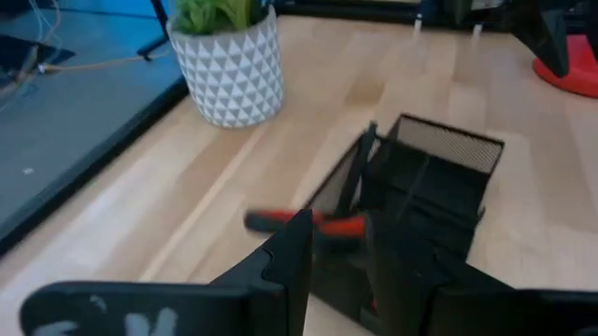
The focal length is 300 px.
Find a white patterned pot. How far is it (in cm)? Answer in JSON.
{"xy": [229, 61], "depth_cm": 33.9}
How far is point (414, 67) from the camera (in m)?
0.496
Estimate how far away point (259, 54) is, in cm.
35.1
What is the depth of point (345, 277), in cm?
19.4
